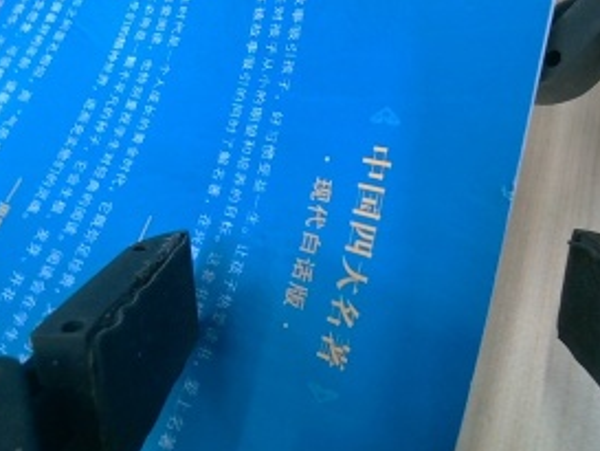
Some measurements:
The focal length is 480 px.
how far away is the spot at pixel (508, 42) from the camera in this shot 3.3 inches
How far is the spot at pixel (179, 201) from me, looking through this camera? 4.1 inches
Work out how far the spot at pixel (238, 447) is from the camera's viewpoint. 3.4 inches
Range to the spot at pixel (220, 339)? 3.7 inches
